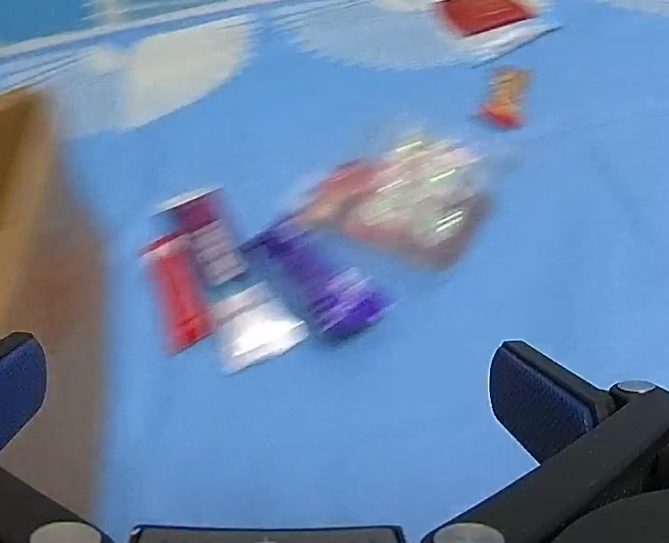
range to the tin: Not in this picture.
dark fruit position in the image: Not visible.
the purple bar located at 322,292 range from camera: 0.39m.
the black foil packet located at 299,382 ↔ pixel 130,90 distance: Black foil packet not found.
real distance pixel 483,34 to the red packet located at 486,9: 0.05m.
red bar in frame: YES.
farther target (the small orange wrapper, pixel 51,121): The small orange wrapper.
